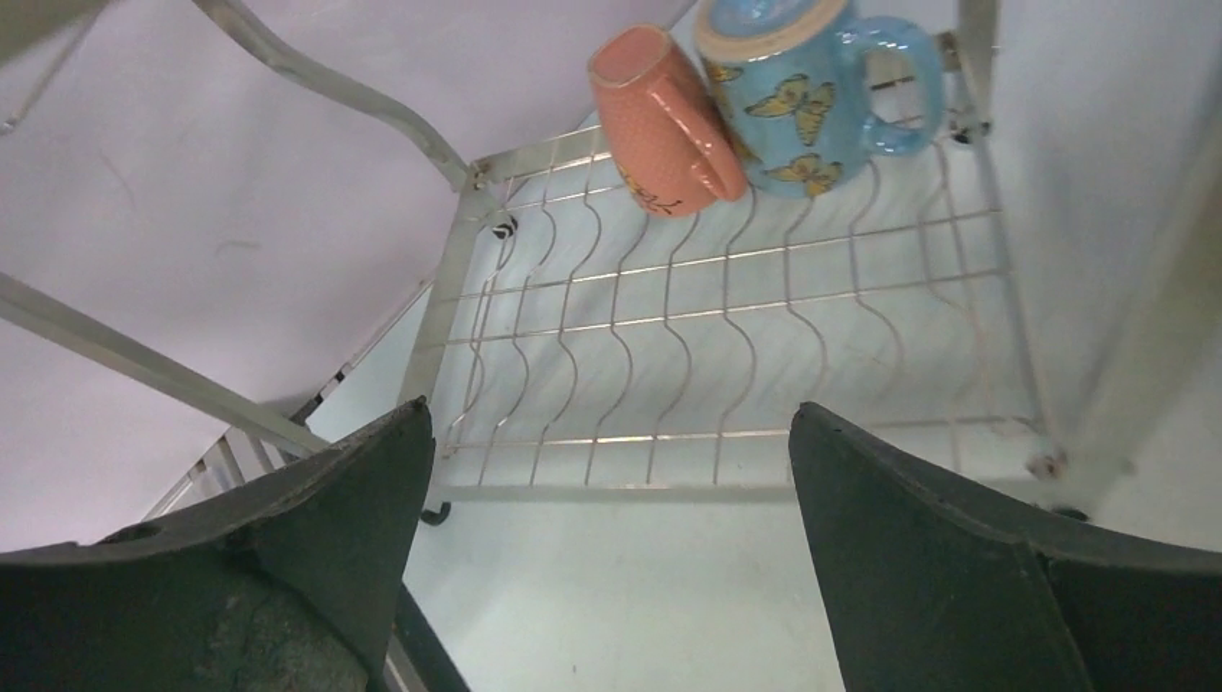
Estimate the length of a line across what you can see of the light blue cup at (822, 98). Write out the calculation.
True span ≈ 11.8 cm
Edge pixels: (715, 98), (943, 98)
Apparent span = 943 - 715 = 228 px
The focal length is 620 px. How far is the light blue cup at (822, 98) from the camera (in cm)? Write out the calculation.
Depth = focal length · true span / apparent span = 620 · 11.8 / 228 = 32.1 cm
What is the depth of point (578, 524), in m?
0.400
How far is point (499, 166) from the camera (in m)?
0.521
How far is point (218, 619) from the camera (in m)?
0.069
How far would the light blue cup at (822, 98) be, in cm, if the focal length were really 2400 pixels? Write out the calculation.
Depth = focal length · true span / apparent span = 2400 · 11.8 / 228 = 124.2 cm
